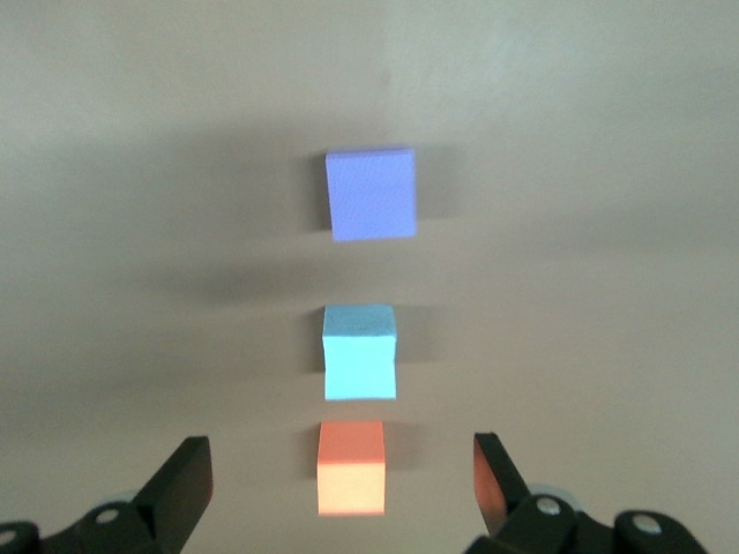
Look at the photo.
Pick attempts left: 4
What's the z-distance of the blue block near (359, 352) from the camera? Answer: approximately 0.348m
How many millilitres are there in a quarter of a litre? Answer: 250 millilitres
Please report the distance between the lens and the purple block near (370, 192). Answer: approximately 0.305m
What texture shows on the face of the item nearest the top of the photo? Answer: Its face has a faint texture of fine lines.
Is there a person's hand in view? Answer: No, there is no person's hand in view.
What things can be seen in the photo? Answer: Three coloured blocks and two black gripper fingers
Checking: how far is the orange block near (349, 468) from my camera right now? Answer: approximately 0.397m
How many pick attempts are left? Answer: 4 attempts
